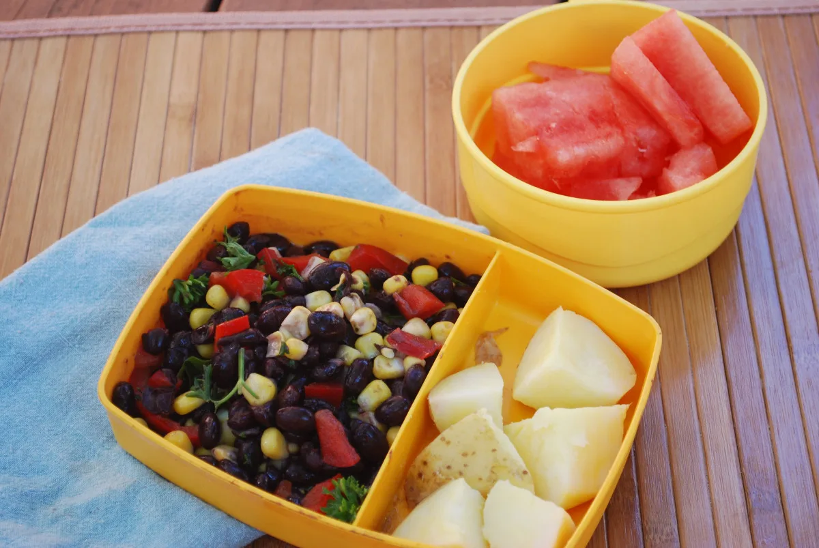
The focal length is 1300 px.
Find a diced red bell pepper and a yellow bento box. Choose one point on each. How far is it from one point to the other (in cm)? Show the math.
Diced red bell pepper: at (168, 424), depth ~ 40.3 cm
Yellow bento box: at (486, 308), depth ~ 43.3 cm
Offset across the image ~ 10.7 cm
Depth offset = 43.3 - 40.3 = 3.0 cm
Total distance = sqrt(offset across the image**2 + depth offset**2) = sqrt(10.7**2 + 3.0**2) = 11.1 cm
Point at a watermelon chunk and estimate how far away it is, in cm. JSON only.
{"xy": [692, 76], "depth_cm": 44.6}
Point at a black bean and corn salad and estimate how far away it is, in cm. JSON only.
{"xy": [294, 362], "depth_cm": 40.5}
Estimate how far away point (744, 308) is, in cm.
45.2
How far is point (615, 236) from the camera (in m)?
0.426
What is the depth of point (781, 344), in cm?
44.2
